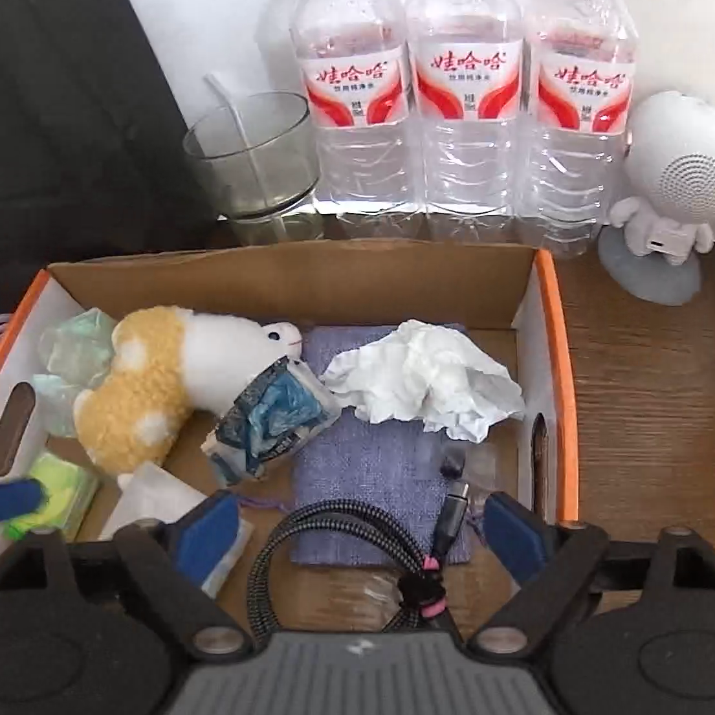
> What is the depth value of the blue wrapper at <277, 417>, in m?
0.215
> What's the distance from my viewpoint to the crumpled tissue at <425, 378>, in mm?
222
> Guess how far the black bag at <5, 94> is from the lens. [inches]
6.4
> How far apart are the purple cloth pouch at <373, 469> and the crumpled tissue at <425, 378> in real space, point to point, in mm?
51
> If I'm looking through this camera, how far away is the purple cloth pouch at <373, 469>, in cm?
23.1
